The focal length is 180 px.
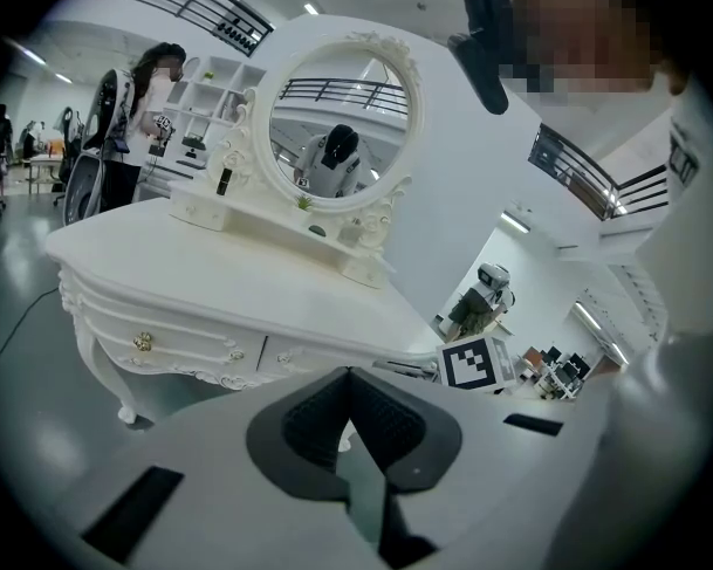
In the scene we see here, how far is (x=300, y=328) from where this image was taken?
0.281 m

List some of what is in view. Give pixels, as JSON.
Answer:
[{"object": "gold knob", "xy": [145, 342]}]

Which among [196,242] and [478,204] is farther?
[478,204]

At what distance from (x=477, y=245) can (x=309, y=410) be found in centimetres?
102.0

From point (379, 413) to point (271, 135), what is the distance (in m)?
0.679

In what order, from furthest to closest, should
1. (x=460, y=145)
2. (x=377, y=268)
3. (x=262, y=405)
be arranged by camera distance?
(x=460, y=145), (x=377, y=268), (x=262, y=405)

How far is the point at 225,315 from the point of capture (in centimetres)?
22.1

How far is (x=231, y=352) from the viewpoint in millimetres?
258

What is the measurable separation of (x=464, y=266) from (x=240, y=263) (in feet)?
3.174

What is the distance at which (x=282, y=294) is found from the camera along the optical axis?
0.338 meters

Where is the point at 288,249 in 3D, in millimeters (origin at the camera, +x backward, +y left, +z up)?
(-549, 222, 115)

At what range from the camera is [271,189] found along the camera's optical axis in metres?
0.472

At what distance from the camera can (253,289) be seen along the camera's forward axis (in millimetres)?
301

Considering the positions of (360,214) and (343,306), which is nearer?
(343,306)

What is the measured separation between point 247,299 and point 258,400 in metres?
0.254

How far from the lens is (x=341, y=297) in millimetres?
453

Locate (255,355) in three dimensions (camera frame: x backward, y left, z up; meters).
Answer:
(-0.282, 0.181, -0.128)

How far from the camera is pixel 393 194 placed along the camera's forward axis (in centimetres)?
59.7
